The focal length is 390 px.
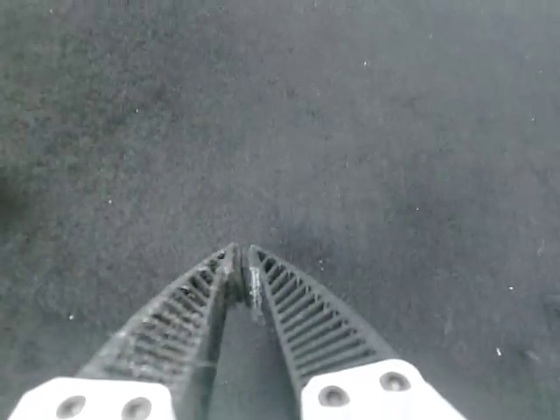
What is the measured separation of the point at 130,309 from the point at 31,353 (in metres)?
0.04

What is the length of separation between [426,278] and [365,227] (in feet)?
0.12

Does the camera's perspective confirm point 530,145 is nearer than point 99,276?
No

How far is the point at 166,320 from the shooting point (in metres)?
0.10

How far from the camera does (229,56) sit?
205 millimetres

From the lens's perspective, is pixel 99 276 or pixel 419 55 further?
pixel 419 55

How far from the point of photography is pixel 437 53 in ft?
0.77

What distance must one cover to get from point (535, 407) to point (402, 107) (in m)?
0.16

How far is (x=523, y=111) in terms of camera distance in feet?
0.77

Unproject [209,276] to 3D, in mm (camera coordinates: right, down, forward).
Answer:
(-24, 20, 118)

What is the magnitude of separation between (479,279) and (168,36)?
196mm

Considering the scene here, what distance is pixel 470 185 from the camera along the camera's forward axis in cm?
20.9

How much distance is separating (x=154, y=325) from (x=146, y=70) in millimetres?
140

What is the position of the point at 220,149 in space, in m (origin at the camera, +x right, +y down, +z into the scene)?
(-0.033, -0.029, 0.187)

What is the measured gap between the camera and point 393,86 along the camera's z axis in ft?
0.72

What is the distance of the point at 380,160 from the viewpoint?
203 mm

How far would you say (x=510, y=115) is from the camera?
0.23 meters

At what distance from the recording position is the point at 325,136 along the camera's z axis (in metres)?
0.20

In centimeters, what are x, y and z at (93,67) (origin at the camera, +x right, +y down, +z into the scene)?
(-9.2, -6.7, 18.7)

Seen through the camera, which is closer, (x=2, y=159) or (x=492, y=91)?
(x=2, y=159)
